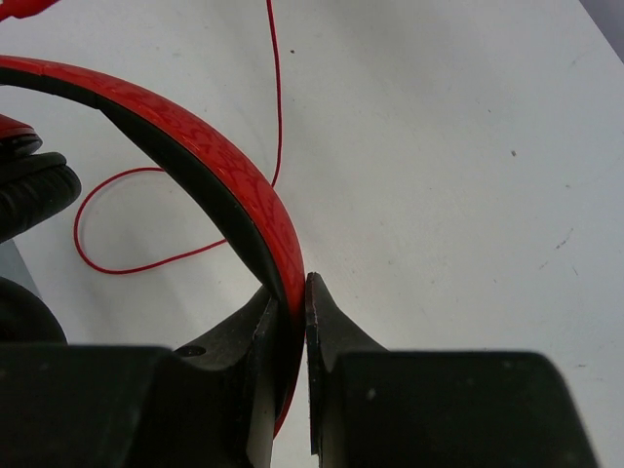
From the camera's point of view, which is nearer: point column 17, row 164 or point column 294, row 151?
Answer: Point column 17, row 164.
Based on this photo, what's the distance between point column 33, row 215 and point column 17, row 164?
Answer: 1.8 cm.
Which lies at the greater depth: point column 439, row 296 or point column 436, row 24?
Answer: Point column 436, row 24.
Depth order question: does point column 33, row 215 come after point column 539, row 248 going away from the camera? Return a boolean.
Answer: False
Where along the depth axis is point column 451, row 31, counting from the camera?
Answer: 44.6 cm.
